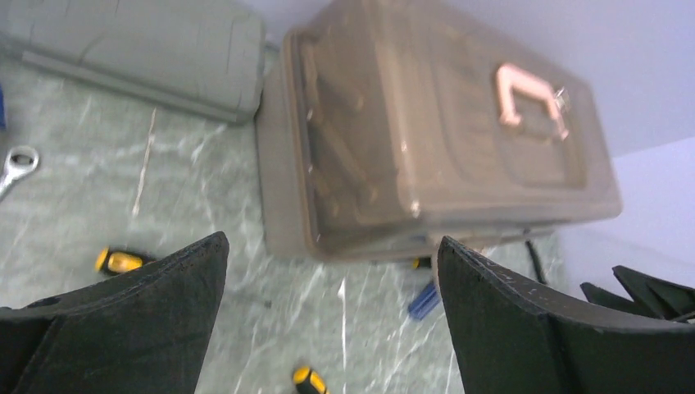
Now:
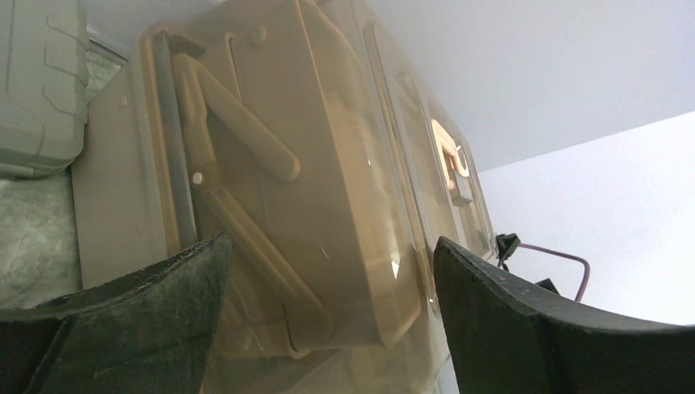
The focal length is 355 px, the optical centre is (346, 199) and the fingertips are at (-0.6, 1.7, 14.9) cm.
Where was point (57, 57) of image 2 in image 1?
[249, 55]
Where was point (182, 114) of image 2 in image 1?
[303, 79]
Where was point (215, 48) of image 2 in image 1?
[323, 35]
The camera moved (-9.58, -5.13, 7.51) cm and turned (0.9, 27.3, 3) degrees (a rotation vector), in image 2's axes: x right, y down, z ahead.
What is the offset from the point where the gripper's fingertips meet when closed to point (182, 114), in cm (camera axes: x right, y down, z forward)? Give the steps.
In image 1: (303, 79)
Lens distortion: small
Without the rotation = (303, 79) rotated by (-0.9, -27.3, -3) degrees = (97, 69)
Shift in x = 97 - 182 = -85 px
Pixels from centre = 97 - 346 = -249 px
Depth = (focal length * move right - pixels from centre * move ahead) / shift = (355 * (-9.58) - (-249) * 7.51) / (-85) = (-3400.9 - (-1869.99)) / (-85) = -1530.91 / (-85) = 18.0 cm
Right of the camera = (x - centre x) * depth / focal length = (182 - 346) * 18.0 / 355 = -8.3 cm
Down from the camera = (y - centre y) * depth / focal length = (114 - 199) * 18.0 / 355 = -4.3 cm
Offset = (right, down, depth) - fingertips = (-8.3, -4.3, 18.0) - (-0.6, 1.7, 14.9) = (-7.7, -6.0, 3.1) cm
Would closing now pinch that exact spot? no
